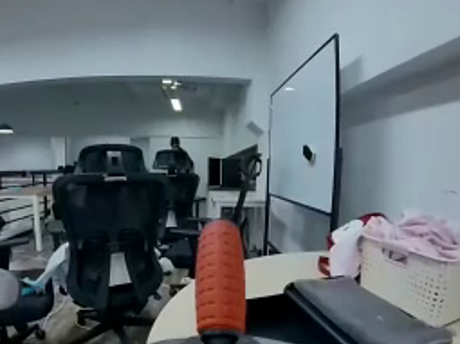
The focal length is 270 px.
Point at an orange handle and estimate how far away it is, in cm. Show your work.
Pixel: (219, 256)
Opposite edges: (197, 276), (244, 276)
Size in pixels = 244 - 197 = 47 px
Actual size ~ 2.2 cm
Distance from the camera = focal length * actual size / size in pixels = 270 * 2.2 / 47 = 12.6 cm
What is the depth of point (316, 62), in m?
1.354
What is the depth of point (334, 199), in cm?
120.8
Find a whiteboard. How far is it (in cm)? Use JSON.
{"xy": [307, 105], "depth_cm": 149.5}
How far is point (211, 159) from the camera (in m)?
4.395
